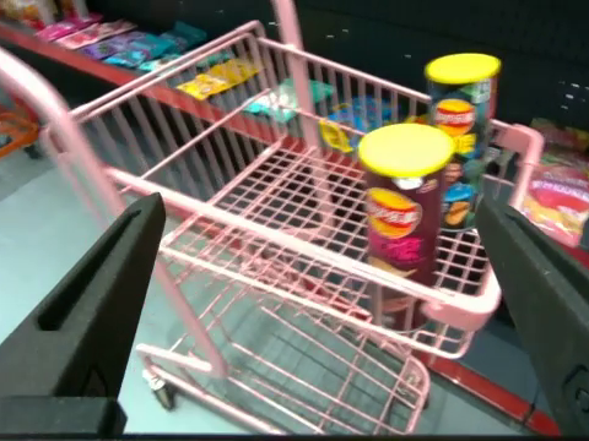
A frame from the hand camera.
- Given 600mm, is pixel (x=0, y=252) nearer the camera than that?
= No.
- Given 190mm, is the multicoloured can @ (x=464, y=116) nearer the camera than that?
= No.
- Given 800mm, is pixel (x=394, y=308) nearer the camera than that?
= Yes.
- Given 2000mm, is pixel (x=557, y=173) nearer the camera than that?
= Yes.
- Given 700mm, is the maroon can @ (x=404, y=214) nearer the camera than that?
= Yes.
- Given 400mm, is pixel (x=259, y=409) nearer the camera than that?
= No.
